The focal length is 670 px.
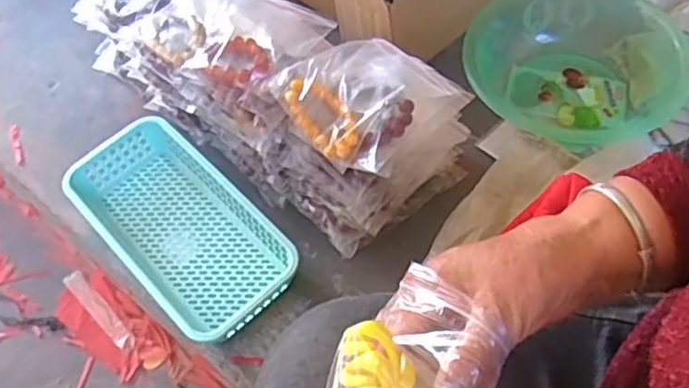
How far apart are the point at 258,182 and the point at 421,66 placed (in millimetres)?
217

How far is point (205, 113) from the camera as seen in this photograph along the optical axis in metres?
0.699

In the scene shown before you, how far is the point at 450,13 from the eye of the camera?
2.620 ft

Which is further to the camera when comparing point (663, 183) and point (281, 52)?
point (281, 52)

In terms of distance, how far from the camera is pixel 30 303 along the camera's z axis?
0.924m

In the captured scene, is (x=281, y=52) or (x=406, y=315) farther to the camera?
(x=281, y=52)

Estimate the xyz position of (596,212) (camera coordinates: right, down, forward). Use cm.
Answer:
(13.3, 1.0, 34.6)

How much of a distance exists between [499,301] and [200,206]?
1.587 feet

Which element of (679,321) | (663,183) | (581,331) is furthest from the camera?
(581,331)

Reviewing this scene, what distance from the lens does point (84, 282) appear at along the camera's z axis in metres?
0.926

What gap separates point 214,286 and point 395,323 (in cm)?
38.0

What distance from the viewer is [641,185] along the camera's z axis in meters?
0.346

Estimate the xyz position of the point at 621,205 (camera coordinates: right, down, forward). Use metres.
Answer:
(0.147, 0.006, 0.347)

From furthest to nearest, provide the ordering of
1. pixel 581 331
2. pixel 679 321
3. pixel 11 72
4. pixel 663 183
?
1. pixel 11 72
2. pixel 581 331
3. pixel 663 183
4. pixel 679 321

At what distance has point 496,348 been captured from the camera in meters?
0.327

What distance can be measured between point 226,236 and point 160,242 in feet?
0.232

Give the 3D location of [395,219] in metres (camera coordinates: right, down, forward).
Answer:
(0.055, 0.028, 0.717)

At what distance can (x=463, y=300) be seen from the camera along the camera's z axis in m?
0.340

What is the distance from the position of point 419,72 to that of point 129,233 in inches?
13.99

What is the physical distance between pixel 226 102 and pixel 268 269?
179 mm

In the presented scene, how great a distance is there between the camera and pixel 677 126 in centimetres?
70.7

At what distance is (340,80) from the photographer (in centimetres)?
63.7

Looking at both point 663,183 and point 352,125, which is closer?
point 663,183
